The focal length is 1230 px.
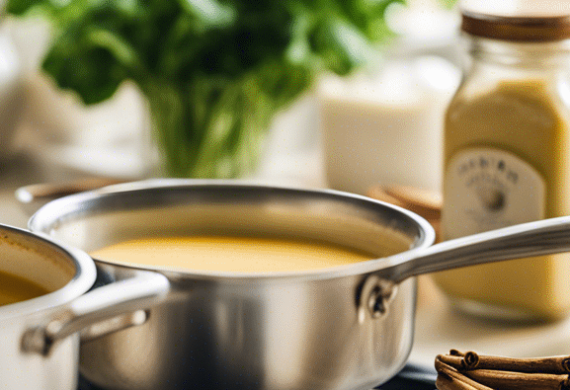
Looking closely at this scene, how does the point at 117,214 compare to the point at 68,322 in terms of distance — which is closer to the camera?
the point at 68,322

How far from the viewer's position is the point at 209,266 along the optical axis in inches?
33.2

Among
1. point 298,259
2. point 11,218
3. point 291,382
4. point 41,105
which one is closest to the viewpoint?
point 291,382

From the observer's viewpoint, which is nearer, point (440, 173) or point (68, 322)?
point (68, 322)

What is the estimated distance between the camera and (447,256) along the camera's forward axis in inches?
29.1

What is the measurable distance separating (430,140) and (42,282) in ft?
2.54

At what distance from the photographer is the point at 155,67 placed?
151 cm

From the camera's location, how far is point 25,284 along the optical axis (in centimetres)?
72

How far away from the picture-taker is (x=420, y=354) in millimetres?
978

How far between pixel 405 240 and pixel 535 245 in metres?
0.11

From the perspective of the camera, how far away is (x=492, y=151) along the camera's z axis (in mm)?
1046

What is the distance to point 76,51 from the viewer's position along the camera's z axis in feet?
4.83

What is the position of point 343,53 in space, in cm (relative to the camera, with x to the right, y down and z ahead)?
(7, -17, 147)

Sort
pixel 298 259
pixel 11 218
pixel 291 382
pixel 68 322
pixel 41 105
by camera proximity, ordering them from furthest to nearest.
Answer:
pixel 41 105
pixel 11 218
pixel 298 259
pixel 291 382
pixel 68 322

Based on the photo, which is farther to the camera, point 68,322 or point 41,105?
point 41,105

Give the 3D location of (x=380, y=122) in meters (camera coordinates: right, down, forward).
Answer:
(0.11, -0.08, 1.41)

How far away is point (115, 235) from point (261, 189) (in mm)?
115

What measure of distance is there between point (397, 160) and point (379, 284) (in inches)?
27.4

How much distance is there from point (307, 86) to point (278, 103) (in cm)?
6

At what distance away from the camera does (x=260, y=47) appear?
1460 mm

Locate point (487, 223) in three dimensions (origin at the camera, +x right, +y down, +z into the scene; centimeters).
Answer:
(17, 2, 105)

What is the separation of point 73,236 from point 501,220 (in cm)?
38

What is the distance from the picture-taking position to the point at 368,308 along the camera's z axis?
2.39 feet
